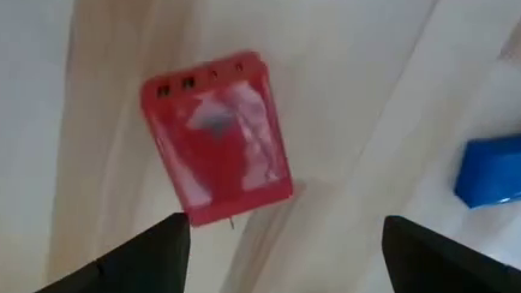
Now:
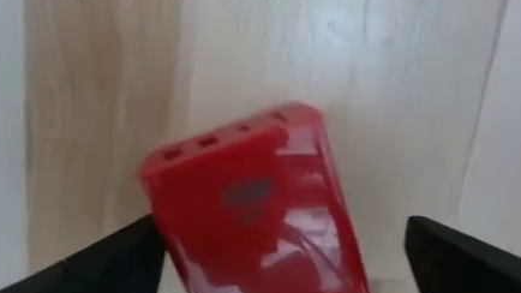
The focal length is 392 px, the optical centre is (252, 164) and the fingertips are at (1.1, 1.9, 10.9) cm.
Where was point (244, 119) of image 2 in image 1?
[219, 61]
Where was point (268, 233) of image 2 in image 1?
[227, 151]
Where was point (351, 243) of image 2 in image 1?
[282, 157]
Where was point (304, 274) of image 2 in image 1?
[248, 176]
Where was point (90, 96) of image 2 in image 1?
[123, 22]
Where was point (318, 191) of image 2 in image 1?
[262, 125]
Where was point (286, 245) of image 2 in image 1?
[239, 158]
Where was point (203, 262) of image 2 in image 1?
[187, 163]
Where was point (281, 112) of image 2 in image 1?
[242, 63]
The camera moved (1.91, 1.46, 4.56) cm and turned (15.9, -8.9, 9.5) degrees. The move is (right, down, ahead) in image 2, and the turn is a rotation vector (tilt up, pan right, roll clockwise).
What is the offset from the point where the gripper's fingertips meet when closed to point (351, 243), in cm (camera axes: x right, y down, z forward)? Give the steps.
Same point in image 1: (282, 157)
Lens distortion: small
Corrected for the turn = (282, 157) rotated by (-15.9, 8.9, -9.5) degrees = (354, 259)
Disparity in y = 259 - 243 = 16 px
Pixels from centre = 259 - 164 = 95 px
Depth = (focal length * move down - pixels from centre * move ahead) / disparity = (392 * 1.46 - 95 * 4.56) / 16 = (572.32 - 433.2) / 16 = 139.12 / 16 = 8.7 cm
Right of the camera = (x - centre x) * depth / focal length = (351 - 252) * 8.7 / 392 = 2.2 cm
Down from the camera = (y - centre y) * depth / focal length = (243 - 164) * 8.7 / 392 = 1.8 cm
Offset = (right, down, depth) - fingertips = (2.2, 1.8, 8.7) - (1.1, 1.9, 10.9) = (1.1, -0.1, -2.2) cm
Between the fingers? yes
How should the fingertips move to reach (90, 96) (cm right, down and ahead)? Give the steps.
Same point in image 1: (123, 22)
Lens distortion: small
Corrected for the turn = (123, 22) rotated by (-15.9, 8.9, -9.5) degrees = (182, 155)
Disparity in x = 182 - 90 = 92 px
Pixels from centre = 182 - 252 = -70 px
Depth = (focal length * move right - pixels from centre * move ahead) / disparity = (392 * 1.91 - (-70) * 4.56) / 92 = (748.72 - (-319.2)) / 92 = 1067.92 / 92 = 11.6 cm
Right of the camera = (x - centre x) * depth / focal length = (90 - 252) * 11.6 / 392 = -4.8 cm
Down from the camera = (y - centre y) * depth / focal length = (96 - 164) * 11.6 / 392 = -2.0 cm
Offset = (right, down, depth) - fingertips = (-4.8, -2.0, 11.6) - (1.1, 1.9, 10.9) = (-5.9, -3.9, 0.7) cm
Between the fingers? no
